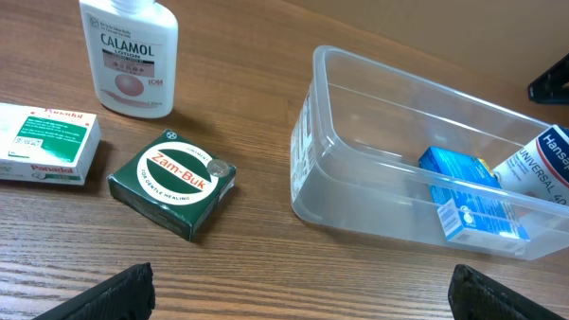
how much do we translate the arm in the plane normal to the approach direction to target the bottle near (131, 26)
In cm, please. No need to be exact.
12 cm left, then 7 cm up
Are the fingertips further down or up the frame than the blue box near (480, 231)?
down
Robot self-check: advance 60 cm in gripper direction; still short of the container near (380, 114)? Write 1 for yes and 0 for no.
0
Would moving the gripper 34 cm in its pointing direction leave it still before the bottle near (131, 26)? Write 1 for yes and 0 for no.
0
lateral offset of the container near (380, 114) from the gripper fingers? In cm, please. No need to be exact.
8 cm right
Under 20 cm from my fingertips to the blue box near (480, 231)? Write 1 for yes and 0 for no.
0
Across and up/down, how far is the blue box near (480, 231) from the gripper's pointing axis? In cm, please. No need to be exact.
16 cm right, then 10 cm down
